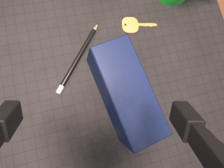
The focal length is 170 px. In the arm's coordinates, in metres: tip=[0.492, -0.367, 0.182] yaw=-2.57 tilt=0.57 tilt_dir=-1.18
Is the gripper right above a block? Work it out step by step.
Block: pixel (127, 94)
Spot straight below the gripper: (84, 105)
Error right in the image ≈ 0.045 m
Error up in the image ≈ 0.014 m
Image right, in the arm's axes = (cos(yaw), sin(yaw)) = (cos(-2.57), sin(-2.57)) = (-0.841, -0.541)
Image up, in the arm's axes = (-sin(yaw), cos(yaw)) = (0.541, -0.841)
Move = error right × image right + error up × image up = 0.045 × (-0.841, -0.541) + 0.014 × (0.541, -0.841) = (-0.030, -0.036) m
New position = tip + move = (0.492, -0.367) + (-0.030, -0.036) = (0.462, -0.403) m
Distance to move = √((-0.030)² + (-0.036)²) = 0.047 m
Lined up (within 0.02 m)? 0.047 ≥ 0.02, so no
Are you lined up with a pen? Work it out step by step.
Pen: pixel (77, 60)
Spot straight below the gripper: (84, 105)
Error right in the image ≈ -0.014 m
Error up in the image ≈ 0.066 m
Image right, in the arm's axes = (cos(yaw), sin(yaw)) = (cos(-2.57), sin(-2.57)) = (-0.841, -0.541)
Image up, in the arm's axes = (-sin(yaw), cos(yaw)) = (0.541, -0.841)
Move = error right × image right + error up × image up = -0.014 × (-0.841, -0.541) + 0.066 × (0.541, -0.841) = (0.047, -0.048) m
New position = tip + move = (0.492, -0.367) + (0.047, -0.048) = (0.539, -0.415) m
Distance to move = √(0.047² + (-0.048)²) = 0.067 m
Lined up (within 0.02 m)? 0.067 ≥ 0.02, so no
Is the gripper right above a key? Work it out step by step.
Key: pixel (133, 25)
Spot straight below the gripper: (84, 105)
Error right in the image ≈ 0.078 m
Error up in the image ≈ 0.131 m
Image right, in the arm's axes = (cos(yaw), sin(yaw)) = (cos(-2.57), sin(-2.57)) = (-0.841, -0.541)
Image up, in the arm's axes = (-sin(yaw), cos(yaw)) = (0.541, -0.841)
Move = error right × image right + error up × image up = 0.078 × (-0.841, -0.541) + 0.131 × (0.541, -0.841) = (0.005, -0.152) m
New position = tip + move = (0.492, -0.367) + (0.005, -0.152) = (0.497, -0.519) m
Distance to move = √(0.005² + (-0.152)²) = 0.152 m
Lined up (within 0.02 m)? 0.152 ≥ 0.02, so no
